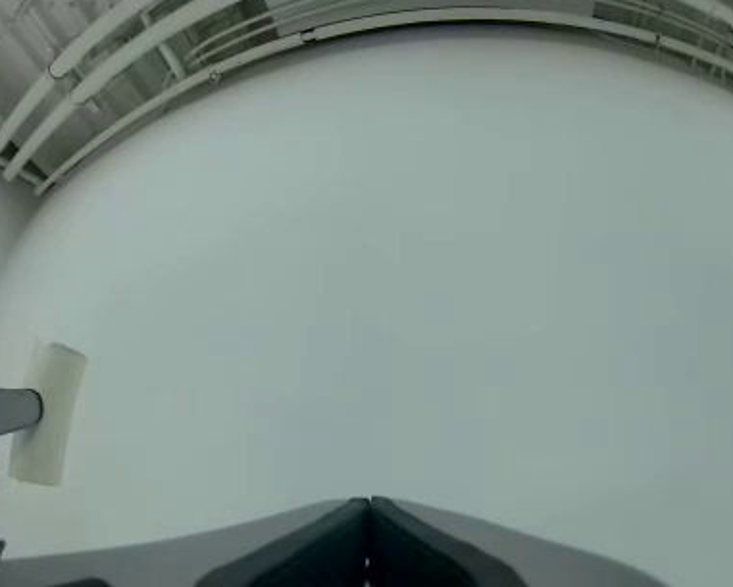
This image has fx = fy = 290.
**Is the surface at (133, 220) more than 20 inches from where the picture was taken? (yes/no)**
Yes.

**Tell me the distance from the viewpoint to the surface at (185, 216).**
60.7 centimetres.

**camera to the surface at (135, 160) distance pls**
97.6 centimetres.

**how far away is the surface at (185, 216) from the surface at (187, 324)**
32.6 centimetres.

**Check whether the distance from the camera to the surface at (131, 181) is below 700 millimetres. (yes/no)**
No.

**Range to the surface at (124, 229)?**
68.3 centimetres.

